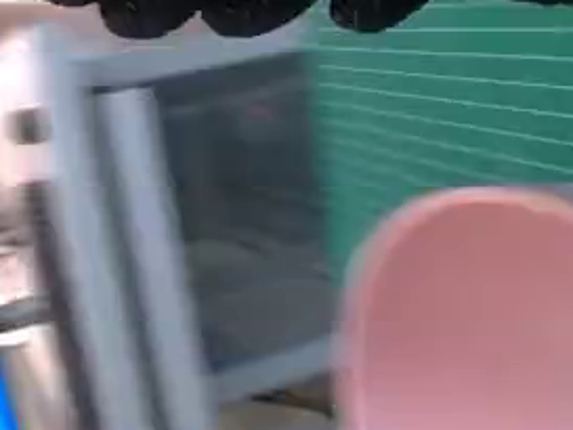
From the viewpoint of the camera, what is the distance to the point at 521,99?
0.307 meters

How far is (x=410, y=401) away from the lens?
0.233m

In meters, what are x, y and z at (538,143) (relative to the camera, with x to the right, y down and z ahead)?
(0.085, -0.025, 0.305)

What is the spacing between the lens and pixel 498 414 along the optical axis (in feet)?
0.736

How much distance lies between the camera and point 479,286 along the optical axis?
0.670 feet

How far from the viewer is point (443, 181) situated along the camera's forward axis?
0.359 m

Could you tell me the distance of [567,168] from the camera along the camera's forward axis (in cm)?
29.3

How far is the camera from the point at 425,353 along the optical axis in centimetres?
22.4

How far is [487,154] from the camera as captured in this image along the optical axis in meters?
0.331

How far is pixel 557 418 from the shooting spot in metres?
0.217
